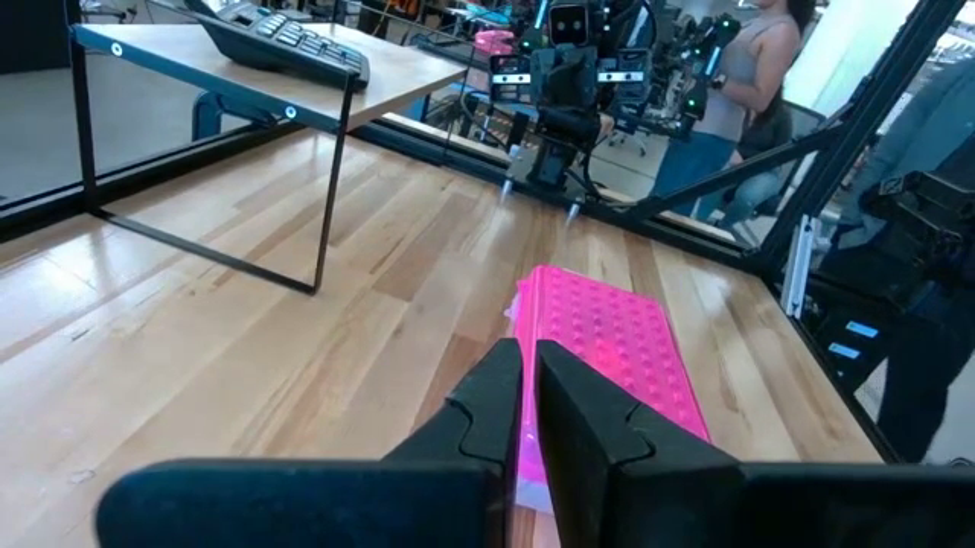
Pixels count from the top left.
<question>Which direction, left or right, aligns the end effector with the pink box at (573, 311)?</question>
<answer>right</answer>
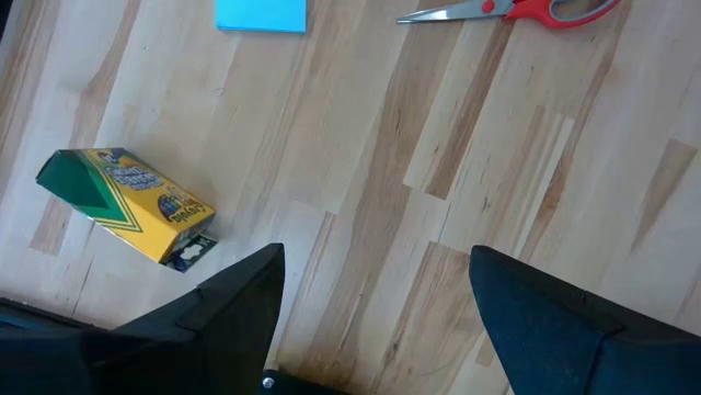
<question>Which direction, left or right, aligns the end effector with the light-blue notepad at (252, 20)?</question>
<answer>left</answer>
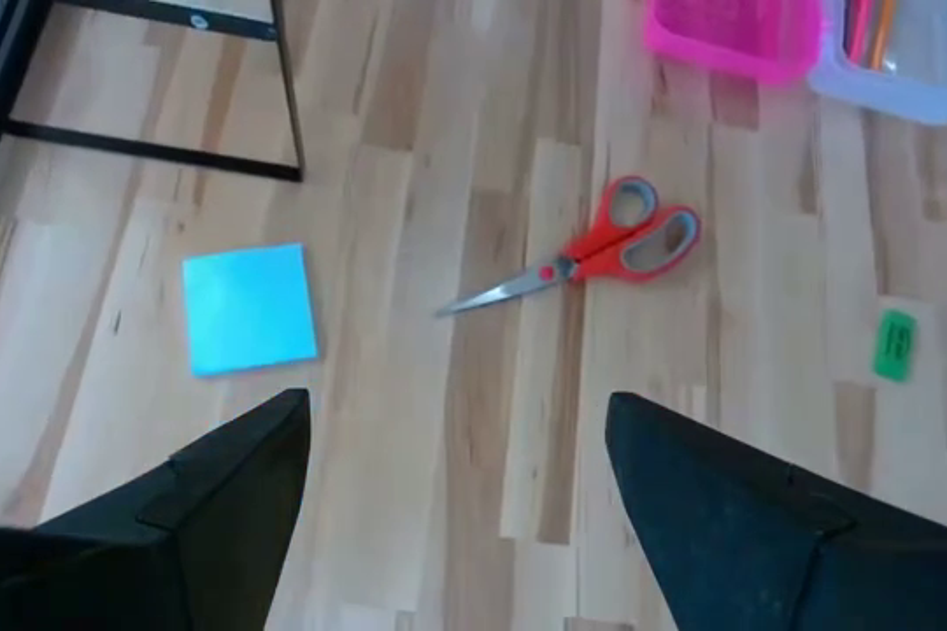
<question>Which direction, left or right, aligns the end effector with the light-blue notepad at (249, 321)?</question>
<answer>left</answer>
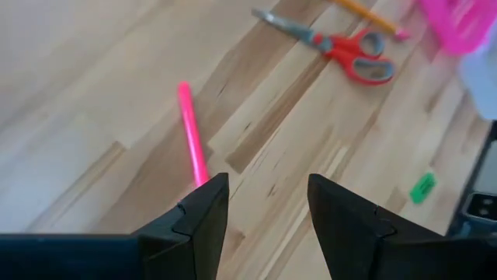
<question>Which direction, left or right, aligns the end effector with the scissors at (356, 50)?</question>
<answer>right</answer>
